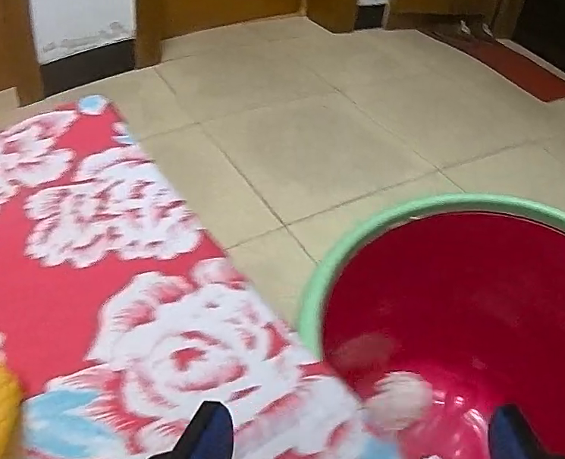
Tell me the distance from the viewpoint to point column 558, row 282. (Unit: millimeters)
approximately 309 mm
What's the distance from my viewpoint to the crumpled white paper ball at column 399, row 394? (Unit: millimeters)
approximately 407 mm
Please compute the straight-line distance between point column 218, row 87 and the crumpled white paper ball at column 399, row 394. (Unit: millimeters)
approximately 1322 mm
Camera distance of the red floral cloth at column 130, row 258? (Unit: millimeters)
approximately 230 mm
